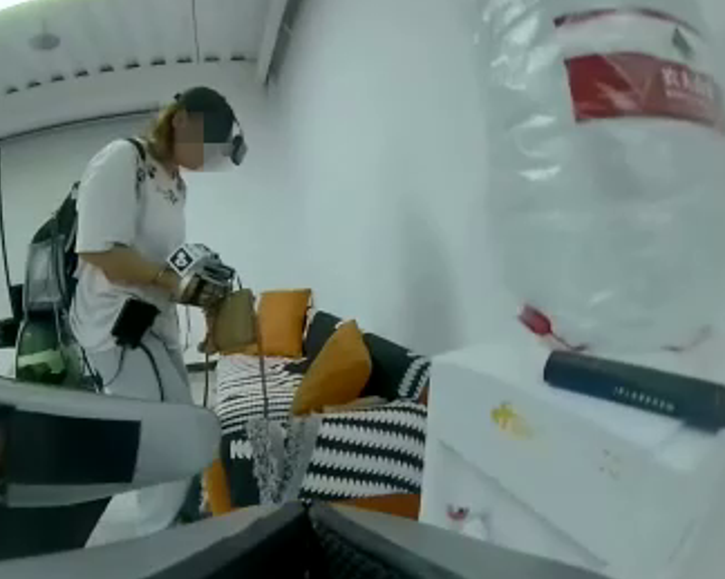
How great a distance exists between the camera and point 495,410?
309 mm

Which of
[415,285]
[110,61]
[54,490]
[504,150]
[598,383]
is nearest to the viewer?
[54,490]

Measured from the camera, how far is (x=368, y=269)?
1386mm

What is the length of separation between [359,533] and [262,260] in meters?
2.855

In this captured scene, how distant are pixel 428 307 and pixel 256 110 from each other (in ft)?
8.653

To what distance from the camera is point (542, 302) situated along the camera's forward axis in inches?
12.82

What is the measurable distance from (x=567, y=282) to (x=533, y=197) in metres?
0.085

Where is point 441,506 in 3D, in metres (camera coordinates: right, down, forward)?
(0.118, 0.293, 0.407)

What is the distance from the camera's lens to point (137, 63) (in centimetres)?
231.3

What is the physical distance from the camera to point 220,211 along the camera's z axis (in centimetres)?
268.5

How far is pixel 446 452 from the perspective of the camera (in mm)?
396

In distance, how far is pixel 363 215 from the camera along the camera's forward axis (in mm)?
1381

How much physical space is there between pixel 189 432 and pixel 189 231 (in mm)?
2940

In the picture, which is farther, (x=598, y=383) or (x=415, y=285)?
(x=415, y=285)

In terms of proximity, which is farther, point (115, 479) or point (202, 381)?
point (202, 381)

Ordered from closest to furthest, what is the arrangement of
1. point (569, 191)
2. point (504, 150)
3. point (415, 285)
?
point (569, 191), point (504, 150), point (415, 285)

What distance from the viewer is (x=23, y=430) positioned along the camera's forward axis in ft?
0.171

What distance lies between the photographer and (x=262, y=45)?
2.306 metres

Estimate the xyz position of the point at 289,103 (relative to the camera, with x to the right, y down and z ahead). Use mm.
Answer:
(-489, -1353, 2300)

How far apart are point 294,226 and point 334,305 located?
936mm

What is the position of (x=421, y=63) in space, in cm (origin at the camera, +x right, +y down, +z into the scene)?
(18.4, -66.0, 92.5)

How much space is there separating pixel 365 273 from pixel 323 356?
40.2 centimetres

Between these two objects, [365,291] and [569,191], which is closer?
[569,191]
